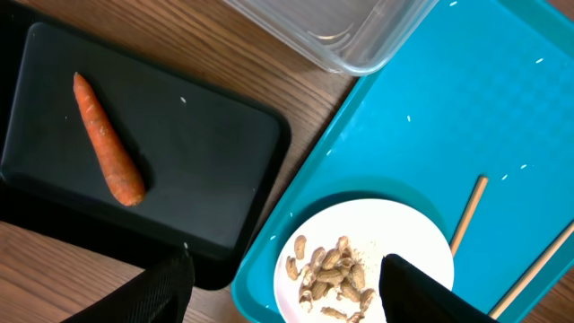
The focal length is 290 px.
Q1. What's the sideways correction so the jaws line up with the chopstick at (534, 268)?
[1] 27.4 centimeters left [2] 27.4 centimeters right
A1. 2

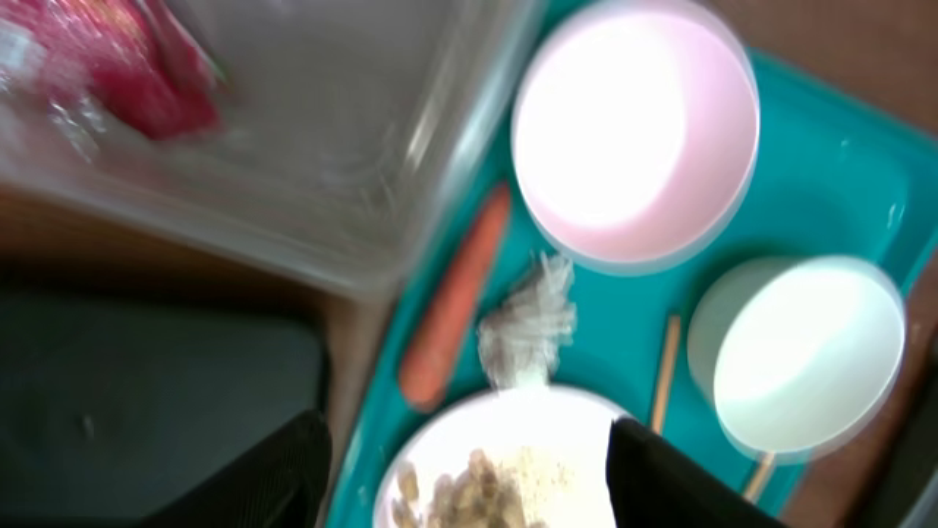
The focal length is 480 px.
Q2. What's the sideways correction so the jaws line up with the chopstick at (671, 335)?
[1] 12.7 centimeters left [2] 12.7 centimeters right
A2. 2

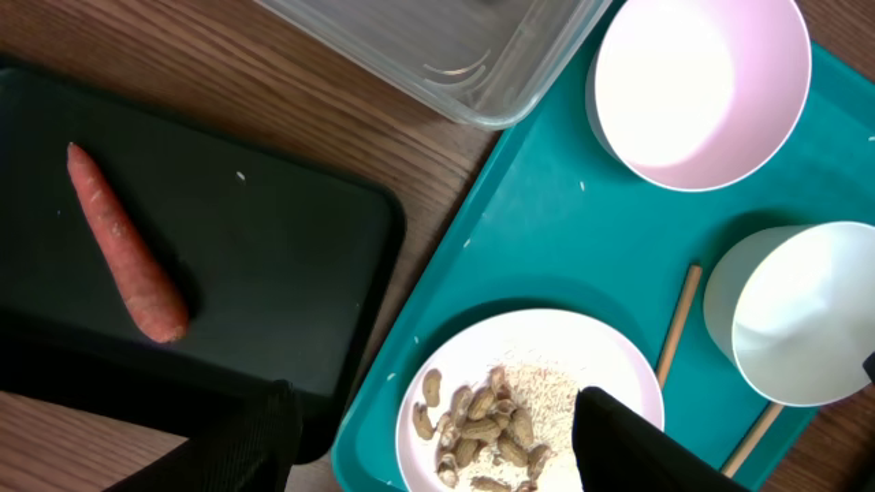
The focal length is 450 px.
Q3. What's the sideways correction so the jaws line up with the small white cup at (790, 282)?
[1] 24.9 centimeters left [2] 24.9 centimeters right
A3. 2

